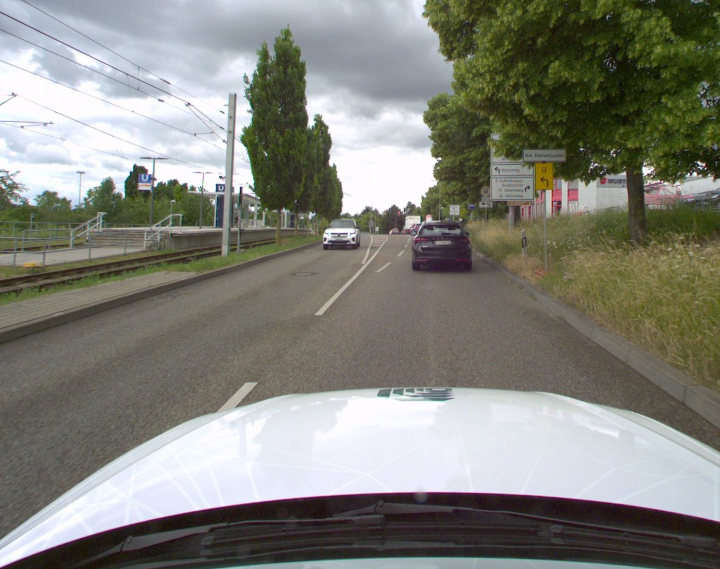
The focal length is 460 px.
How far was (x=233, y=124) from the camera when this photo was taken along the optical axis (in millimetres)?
21835

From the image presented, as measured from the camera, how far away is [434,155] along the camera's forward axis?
26487 mm

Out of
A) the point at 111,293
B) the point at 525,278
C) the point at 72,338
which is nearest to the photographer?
the point at 72,338

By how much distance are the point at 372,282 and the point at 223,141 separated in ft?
47.0

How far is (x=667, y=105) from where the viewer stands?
730 cm

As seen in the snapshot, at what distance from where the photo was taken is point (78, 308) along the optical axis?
791 cm

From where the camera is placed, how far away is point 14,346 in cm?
636

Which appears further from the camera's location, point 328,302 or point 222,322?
point 328,302

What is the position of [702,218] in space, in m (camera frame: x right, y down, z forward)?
(9.06, -1.66, 11.13)

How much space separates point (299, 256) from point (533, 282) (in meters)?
11.8

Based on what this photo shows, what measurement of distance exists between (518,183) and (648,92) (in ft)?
39.1

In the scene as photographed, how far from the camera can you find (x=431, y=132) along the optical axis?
24.0 meters

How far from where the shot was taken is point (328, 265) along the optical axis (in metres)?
15.4

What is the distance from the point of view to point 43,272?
16.5 metres

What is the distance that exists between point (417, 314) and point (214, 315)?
320 centimetres

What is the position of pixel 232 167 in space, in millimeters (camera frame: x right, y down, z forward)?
(-6014, -5555, 22076)

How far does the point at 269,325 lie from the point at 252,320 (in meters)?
0.39

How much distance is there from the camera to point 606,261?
6.01m

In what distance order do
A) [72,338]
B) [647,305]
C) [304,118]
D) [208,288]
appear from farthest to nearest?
[304,118]
[208,288]
[72,338]
[647,305]

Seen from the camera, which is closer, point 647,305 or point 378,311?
point 647,305

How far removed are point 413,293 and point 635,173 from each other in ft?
20.7

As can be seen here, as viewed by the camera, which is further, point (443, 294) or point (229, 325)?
point (443, 294)

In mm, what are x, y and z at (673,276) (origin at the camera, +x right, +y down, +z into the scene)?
(3409, -69, 4706)
